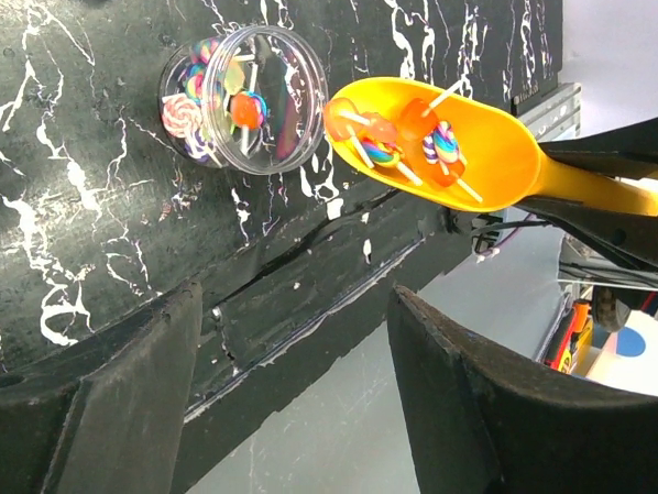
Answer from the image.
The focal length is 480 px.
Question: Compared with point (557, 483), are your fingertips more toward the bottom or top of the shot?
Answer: top

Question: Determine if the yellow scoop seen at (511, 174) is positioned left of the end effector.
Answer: no

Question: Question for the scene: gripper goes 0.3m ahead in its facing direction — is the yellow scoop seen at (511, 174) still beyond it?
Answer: no

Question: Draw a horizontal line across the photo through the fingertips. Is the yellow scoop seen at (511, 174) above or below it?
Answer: above

